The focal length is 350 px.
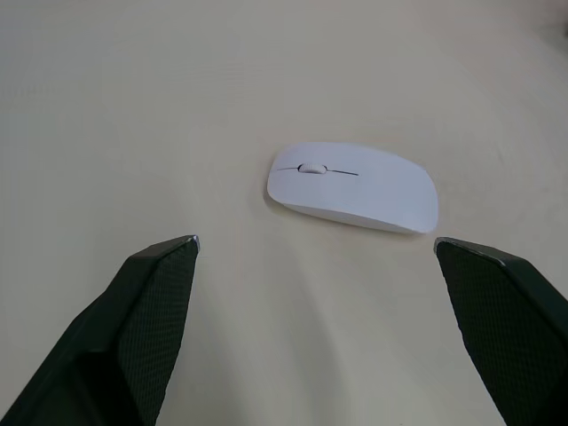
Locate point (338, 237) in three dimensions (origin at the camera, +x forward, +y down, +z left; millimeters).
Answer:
(213, 15, -33)

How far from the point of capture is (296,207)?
214 millimetres

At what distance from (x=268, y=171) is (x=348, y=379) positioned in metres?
0.138

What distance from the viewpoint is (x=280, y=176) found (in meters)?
0.224

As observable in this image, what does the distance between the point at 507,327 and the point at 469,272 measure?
0.055 feet

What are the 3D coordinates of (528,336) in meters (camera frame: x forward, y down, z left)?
(0.063, 0.023, -0.045)

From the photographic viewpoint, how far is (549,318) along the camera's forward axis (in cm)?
5.9

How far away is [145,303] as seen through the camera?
0.065m

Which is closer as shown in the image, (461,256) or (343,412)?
(461,256)

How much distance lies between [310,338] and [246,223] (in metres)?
0.079

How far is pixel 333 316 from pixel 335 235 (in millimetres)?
51

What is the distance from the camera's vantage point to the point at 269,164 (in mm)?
246

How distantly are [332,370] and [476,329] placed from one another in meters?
0.100

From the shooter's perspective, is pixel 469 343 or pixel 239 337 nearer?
pixel 469 343

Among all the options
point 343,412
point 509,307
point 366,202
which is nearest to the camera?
point 509,307

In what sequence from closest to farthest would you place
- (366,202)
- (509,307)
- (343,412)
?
(509,307) < (343,412) < (366,202)

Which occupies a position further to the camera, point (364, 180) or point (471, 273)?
point (364, 180)

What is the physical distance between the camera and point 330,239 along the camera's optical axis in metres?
0.211

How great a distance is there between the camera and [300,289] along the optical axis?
0.629 feet

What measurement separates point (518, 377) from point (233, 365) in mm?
127

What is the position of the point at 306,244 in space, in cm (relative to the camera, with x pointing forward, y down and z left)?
(20.9, 1.9, -1.3)

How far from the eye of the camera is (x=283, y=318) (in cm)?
18.1

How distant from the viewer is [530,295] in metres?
0.064
